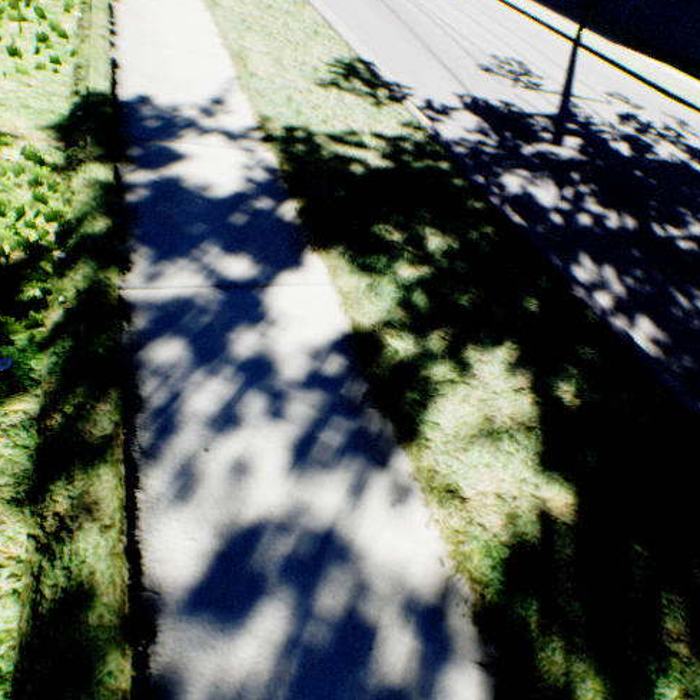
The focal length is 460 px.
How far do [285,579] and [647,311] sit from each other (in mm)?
3716

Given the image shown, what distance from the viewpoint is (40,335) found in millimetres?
2250

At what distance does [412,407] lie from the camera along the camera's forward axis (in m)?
2.31

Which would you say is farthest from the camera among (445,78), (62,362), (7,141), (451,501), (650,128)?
(650,128)

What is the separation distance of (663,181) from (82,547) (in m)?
7.87

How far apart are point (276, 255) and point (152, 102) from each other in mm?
2293

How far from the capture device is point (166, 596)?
4.81 feet

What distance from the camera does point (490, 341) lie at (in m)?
2.85

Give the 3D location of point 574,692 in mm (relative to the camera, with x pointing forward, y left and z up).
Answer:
(1503, -798, -1216)

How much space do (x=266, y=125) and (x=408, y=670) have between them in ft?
14.4

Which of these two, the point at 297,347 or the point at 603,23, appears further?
the point at 603,23

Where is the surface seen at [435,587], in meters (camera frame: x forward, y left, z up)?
(1.68, -0.33, -0.92)

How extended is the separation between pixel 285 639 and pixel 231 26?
7.25 m

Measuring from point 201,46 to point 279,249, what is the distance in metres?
3.93

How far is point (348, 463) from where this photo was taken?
78.5 inches

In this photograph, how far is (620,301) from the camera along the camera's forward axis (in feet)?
12.6

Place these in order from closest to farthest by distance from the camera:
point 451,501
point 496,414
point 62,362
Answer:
point 451,501 < point 62,362 < point 496,414

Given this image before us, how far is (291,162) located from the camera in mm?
3981

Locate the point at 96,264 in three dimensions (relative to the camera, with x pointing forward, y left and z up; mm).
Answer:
(2543, 1359, 447)

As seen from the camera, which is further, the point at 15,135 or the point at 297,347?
the point at 15,135

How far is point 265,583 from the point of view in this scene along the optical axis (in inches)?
61.4

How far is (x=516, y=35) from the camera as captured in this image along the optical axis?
41.2ft

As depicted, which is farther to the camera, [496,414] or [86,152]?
[86,152]
